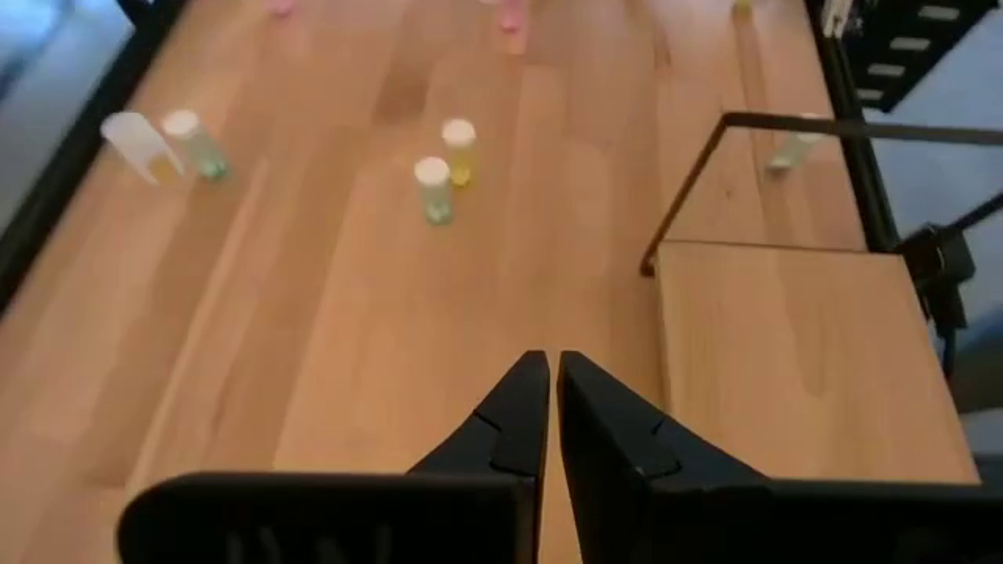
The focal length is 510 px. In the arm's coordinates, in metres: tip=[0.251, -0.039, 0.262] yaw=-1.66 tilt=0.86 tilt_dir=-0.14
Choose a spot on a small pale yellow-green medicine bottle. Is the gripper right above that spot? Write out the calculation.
Small pale yellow-green medicine bottle: at (458, 127)
Spot straight below the gripper: (498, 507)
Error right in the image ≈ -0.038 m
Error up in the image ≈ 0.283 m
Image right, in the arm's axes = (cos(yaw), sin(yaw)) = (cos(-1.66), sin(-1.66)) = (-0.089, -0.996)
Image up, in the arm's axes = (-sin(yaw), cos(yaw)) = (0.996, -0.089)
Move = error right × image right + error up × image up = -0.038 × (-0.089, -0.996) + 0.283 × (0.996, -0.089) = (0.285, 0.013) m
New position = tip + move = (0.251, -0.039) + (0.285, 0.013) = (0.536, -0.026) m
Distance to move = √(0.285² + 0.013²) = 0.285 m
Lined up (within 0.02 m)? 0.285 ≥ 0.02, so no
